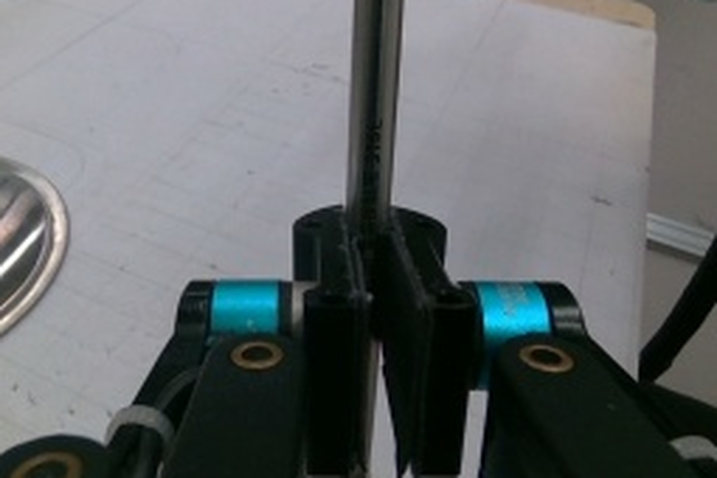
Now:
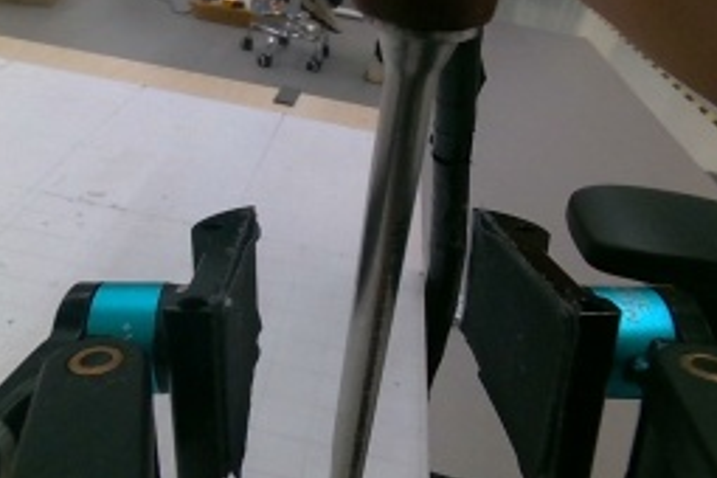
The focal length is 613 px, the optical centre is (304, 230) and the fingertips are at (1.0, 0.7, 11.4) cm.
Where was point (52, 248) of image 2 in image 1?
[282, 113]
